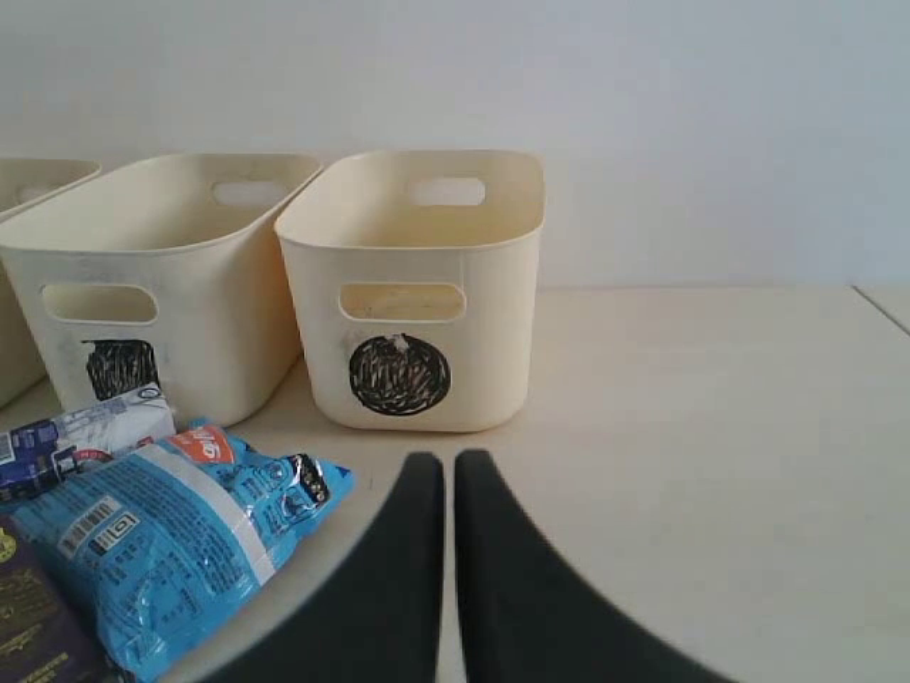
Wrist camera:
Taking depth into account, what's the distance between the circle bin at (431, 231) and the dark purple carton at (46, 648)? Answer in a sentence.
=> The distance separating the circle bin at (431, 231) and the dark purple carton at (46, 648) is roughly 0.445 m.
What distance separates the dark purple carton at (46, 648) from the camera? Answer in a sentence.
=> The distance between the lens and the dark purple carton at (46, 648) is 0.299 m.
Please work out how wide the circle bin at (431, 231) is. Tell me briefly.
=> The circle bin at (431, 231) has a width of 0.155 m.
